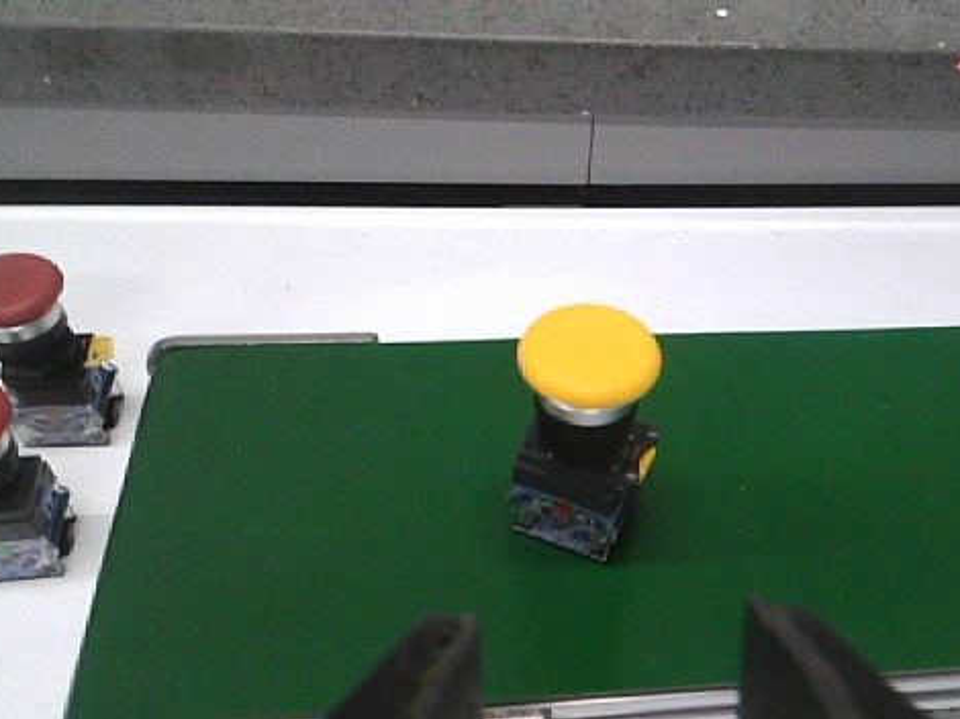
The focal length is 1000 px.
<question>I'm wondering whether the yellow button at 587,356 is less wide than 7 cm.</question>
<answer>Yes.</answer>
